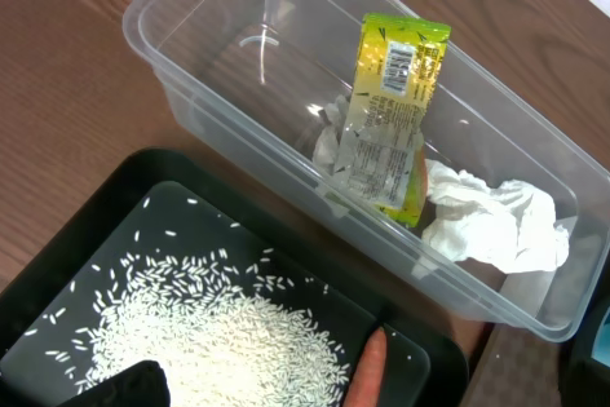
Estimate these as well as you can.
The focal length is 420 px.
Does the black tray at (159,176) appear somewhere other than right of the photo's centre?

yes

Someone faces the lens and wants the orange carrot at (357,401). Starting from the white tissue at (493,226), which way should they reach, their left or right?

right

Sweeping a vertical line from the image's left edge toward its right, would it reach the white tissue at (493,226) before the orange carrot at (357,401)?

no

